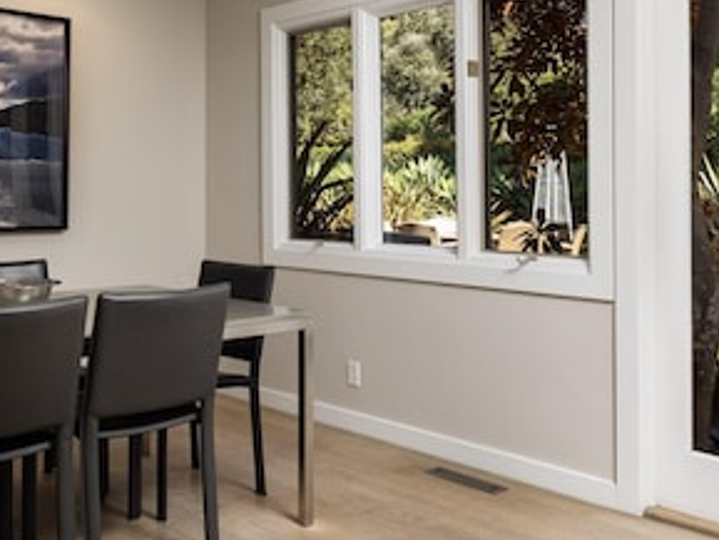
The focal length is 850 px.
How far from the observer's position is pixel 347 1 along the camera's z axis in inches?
169

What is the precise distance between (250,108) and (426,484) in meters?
2.35

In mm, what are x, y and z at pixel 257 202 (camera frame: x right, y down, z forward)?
(-598, -391, 4847)

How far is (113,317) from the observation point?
242 cm

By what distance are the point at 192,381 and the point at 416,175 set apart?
197 cm

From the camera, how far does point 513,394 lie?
375 cm

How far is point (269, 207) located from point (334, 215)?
0.39 meters

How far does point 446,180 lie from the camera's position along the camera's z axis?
414 centimetres

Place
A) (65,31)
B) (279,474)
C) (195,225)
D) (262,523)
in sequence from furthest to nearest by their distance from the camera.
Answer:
(195,225) > (65,31) > (279,474) > (262,523)

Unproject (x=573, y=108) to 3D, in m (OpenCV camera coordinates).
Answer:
(0.88, -0.68, 3.66)

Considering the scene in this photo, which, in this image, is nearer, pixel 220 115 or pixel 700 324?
pixel 700 324

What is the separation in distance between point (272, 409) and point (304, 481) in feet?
5.60

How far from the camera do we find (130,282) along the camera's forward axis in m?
4.84

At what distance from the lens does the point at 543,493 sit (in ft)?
11.8

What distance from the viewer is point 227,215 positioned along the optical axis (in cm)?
502

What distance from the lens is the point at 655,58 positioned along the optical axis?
3.33 m

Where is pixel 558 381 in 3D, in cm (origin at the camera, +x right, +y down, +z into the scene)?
(78, 44, 360)

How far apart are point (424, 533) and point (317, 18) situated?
8.81 feet

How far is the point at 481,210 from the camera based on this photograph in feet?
13.0

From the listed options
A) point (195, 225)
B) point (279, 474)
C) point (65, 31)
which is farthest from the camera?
point (195, 225)

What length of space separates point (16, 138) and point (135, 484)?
6.84 feet

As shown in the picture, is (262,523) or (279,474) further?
(279,474)

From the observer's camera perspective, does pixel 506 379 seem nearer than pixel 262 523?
No
